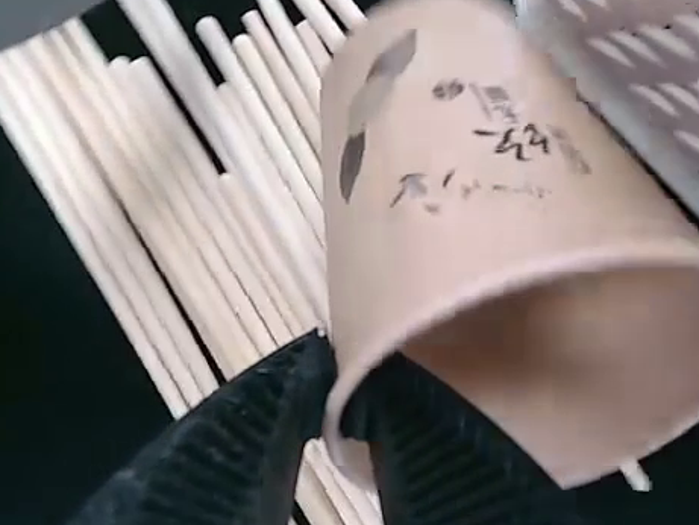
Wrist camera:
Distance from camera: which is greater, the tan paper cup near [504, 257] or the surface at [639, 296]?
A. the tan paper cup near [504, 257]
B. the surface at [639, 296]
B.

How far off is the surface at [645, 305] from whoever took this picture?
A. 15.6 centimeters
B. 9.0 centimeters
A.

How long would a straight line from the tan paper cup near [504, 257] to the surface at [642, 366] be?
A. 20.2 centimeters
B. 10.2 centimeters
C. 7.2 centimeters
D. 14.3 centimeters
C.

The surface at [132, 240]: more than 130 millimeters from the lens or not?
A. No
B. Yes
B.

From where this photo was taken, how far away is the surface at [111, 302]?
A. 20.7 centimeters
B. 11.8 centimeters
A.

